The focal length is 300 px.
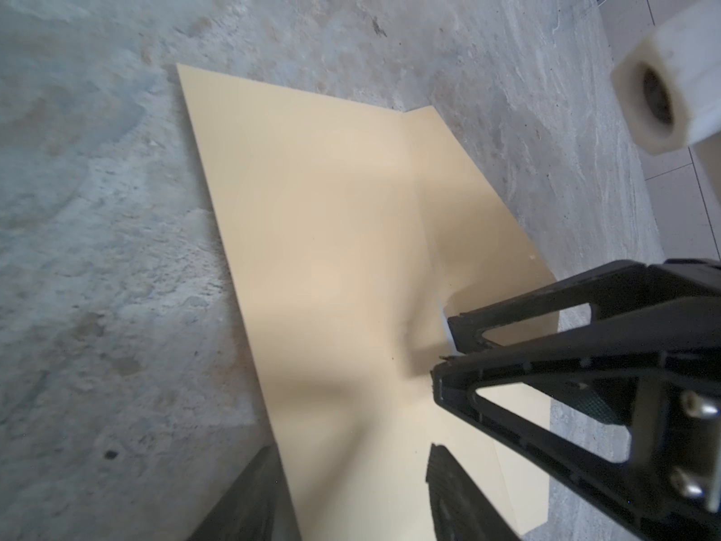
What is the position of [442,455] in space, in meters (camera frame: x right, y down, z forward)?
(0.023, 0.050, 0.085)

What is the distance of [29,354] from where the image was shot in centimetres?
7.0

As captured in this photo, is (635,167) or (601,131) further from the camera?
(635,167)

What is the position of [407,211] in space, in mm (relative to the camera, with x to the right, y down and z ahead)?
(23, -27, 154)

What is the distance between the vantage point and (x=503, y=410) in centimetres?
10.4

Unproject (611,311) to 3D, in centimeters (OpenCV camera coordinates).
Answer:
(10.4, 1.6, 12.7)

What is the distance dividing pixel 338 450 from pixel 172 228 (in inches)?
3.54

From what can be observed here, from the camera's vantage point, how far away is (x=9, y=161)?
0.249ft

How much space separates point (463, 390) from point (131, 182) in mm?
126

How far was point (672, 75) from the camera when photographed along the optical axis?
8.9 cm

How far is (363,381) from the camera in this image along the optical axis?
11.8 cm

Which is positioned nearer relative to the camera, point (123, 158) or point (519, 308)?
point (123, 158)

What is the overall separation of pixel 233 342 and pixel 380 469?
0.072 meters

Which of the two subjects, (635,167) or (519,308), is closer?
(519,308)

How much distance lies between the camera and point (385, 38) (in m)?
0.175

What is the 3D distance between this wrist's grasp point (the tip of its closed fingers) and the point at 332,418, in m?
0.019

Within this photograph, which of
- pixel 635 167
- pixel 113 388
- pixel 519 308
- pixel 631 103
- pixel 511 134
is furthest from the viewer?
pixel 635 167

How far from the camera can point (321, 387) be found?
10.8 cm

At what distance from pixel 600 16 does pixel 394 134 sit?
57.3 centimetres

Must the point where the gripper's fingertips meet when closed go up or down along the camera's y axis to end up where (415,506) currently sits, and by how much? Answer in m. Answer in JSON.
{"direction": "down", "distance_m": 0.035}

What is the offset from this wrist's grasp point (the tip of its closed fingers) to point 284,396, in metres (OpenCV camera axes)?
(-0.023, -0.016, 0.010)

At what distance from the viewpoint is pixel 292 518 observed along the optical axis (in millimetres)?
94

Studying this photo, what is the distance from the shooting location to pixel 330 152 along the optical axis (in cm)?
13.4

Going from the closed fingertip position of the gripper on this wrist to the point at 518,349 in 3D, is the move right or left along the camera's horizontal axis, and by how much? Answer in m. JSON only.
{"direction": "right", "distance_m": 0.053}

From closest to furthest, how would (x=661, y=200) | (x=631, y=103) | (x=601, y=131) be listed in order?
(x=631, y=103) → (x=601, y=131) → (x=661, y=200)
